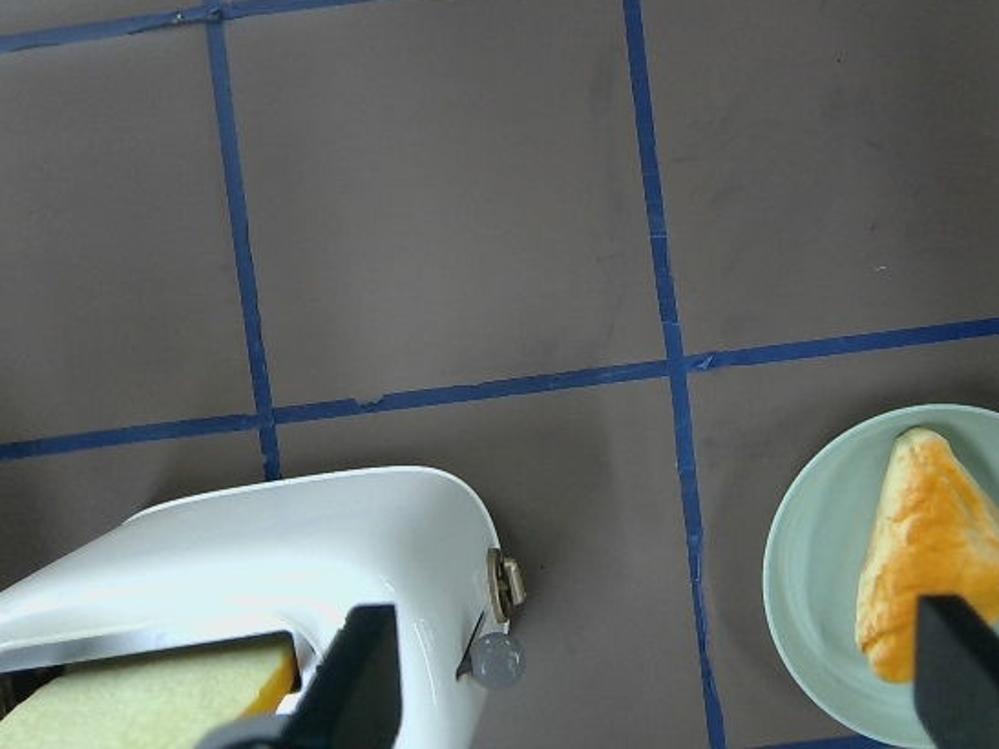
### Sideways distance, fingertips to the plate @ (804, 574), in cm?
11.4 centimeters to the right

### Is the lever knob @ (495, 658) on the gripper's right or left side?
left

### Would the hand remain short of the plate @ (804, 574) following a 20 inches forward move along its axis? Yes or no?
no

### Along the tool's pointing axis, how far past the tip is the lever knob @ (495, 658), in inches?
approx. 7.7 inches

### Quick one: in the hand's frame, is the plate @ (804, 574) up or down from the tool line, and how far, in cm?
12.8 centimeters down

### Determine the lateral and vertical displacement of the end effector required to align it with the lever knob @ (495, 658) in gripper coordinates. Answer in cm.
5.3 centimeters to the left; 11.0 centimeters down

